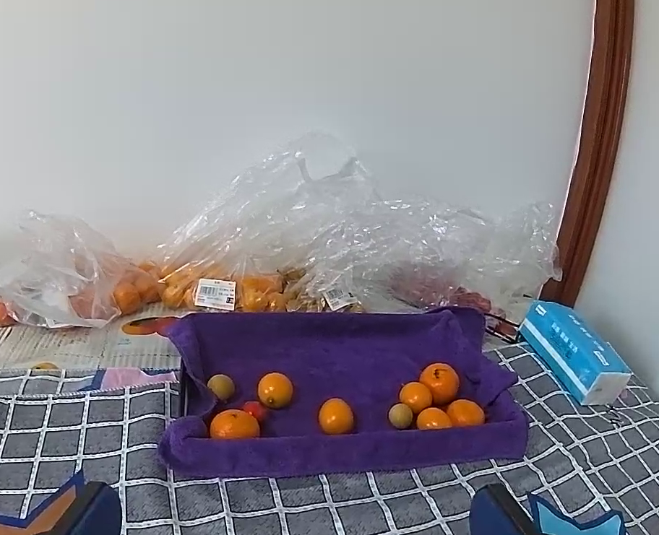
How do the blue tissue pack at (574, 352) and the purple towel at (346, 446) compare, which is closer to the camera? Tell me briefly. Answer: The purple towel.
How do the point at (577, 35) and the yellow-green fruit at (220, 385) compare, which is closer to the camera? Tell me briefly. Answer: The yellow-green fruit at (220, 385).
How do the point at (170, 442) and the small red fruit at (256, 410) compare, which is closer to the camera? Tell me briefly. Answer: The point at (170, 442).
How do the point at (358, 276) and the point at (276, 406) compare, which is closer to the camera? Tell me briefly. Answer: The point at (276, 406).
